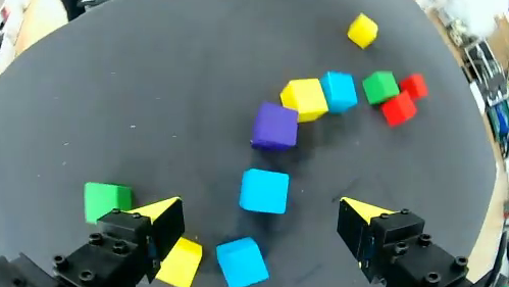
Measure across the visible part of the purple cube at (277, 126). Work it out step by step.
Real size ≈ 3.3 cm
Endpoints: (255, 124), (296, 129)
Size in pixels = √((296 - 255)² + (129 - 124)²) = 41 px
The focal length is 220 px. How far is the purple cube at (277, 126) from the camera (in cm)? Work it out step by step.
Depth = focal length · real size / size in pixels = 220 · 3.3 / 41 = 17.7 cm
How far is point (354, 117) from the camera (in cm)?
22.9
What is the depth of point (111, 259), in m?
0.04
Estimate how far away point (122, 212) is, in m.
0.07
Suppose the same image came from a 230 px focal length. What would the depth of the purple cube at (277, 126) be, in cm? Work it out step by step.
Depth = focal length · real size / size in pixels = 230 · 3.3 / 41 = 18.5 cm
